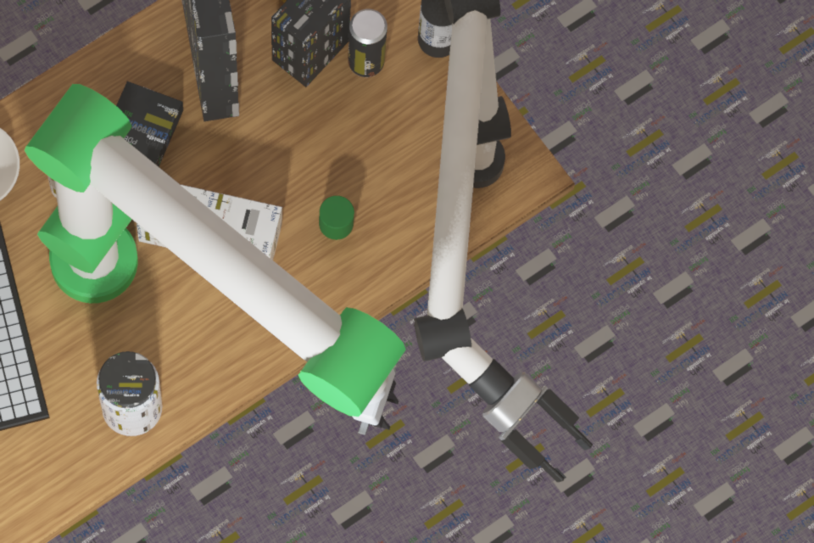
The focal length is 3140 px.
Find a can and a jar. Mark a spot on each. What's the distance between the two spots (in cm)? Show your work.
Can: pixel (367, 42), depth ≈ 441.2 cm
Jar: pixel (129, 394), depth ≈ 422.3 cm
Gap in the image plane ≈ 58.0 cm
Depth gap = 441.2 - 422.3 = 18.9 cm
Distance = √(gap in the image plane² + depth gap²) = √(58.0² + 18.9²) = 61.0 cm
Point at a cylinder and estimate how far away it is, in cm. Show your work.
Position in the image: (336, 217)
Edges: (336, 195), (336, 239)
Size in pixels = 239 - 195 = 44 px
Real size ≈ 6.3 cm
Depth = focal length × real size / size in pixels = 3140 × 6.3 / 44 = 449.6 cm
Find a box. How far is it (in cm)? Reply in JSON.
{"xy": [309, 36], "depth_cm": 438.1}
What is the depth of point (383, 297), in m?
4.431
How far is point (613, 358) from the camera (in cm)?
533.6
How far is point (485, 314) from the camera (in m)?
5.353
